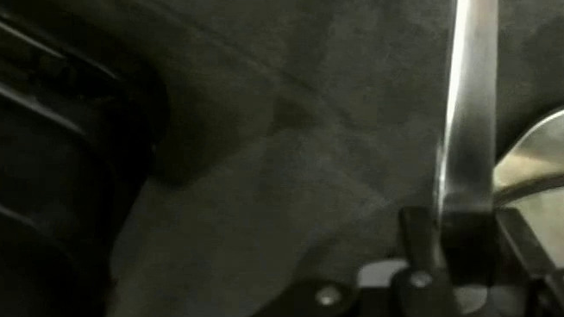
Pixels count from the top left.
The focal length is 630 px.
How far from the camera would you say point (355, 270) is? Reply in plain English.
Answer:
Looks like 301 millimeters.
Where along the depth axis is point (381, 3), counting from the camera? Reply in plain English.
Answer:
About 228 millimeters from the camera.
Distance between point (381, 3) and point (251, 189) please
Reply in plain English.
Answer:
roughly 103 millimeters
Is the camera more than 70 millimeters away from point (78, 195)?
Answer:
Yes
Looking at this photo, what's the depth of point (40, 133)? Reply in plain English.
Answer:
Point (40, 133) sits about 174 millimeters away.
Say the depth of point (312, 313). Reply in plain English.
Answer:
Roughly 112 millimeters from the viewpoint.
